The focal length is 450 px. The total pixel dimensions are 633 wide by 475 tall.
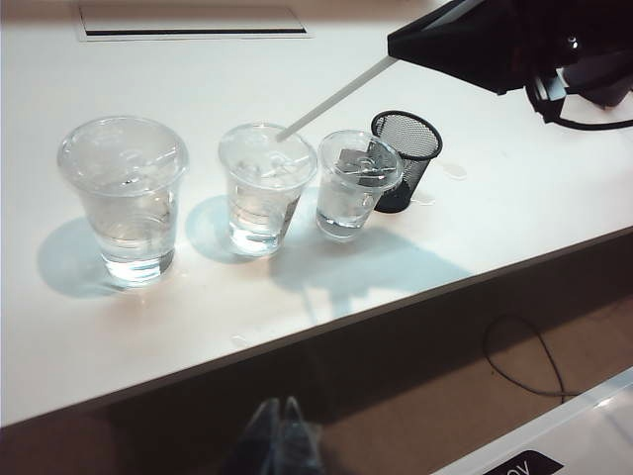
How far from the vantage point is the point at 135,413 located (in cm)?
96.5

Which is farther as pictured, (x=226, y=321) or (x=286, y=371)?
(x=286, y=371)

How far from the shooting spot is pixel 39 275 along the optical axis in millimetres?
437

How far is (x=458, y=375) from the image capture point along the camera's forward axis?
120.2 centimetres

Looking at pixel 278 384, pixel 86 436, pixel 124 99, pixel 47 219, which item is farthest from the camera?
pixel 278 384

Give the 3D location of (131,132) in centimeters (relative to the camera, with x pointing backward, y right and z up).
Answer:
(-37.7, -16.2, 8.9)

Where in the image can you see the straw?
(331, 99)

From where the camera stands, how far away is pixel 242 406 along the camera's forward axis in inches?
40.34

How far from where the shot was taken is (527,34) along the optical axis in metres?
0.284

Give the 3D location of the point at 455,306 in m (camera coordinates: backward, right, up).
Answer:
(-1.348, 0.391, -0.203)

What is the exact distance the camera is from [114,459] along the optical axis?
0.905 m

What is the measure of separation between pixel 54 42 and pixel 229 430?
0.804m

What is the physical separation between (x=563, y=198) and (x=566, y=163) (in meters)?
0.099

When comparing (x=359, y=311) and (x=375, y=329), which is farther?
(x=375, y=329)

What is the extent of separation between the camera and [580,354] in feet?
4.417

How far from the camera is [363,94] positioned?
2.504ft

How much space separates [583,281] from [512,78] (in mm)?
1478

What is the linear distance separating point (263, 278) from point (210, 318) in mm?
73
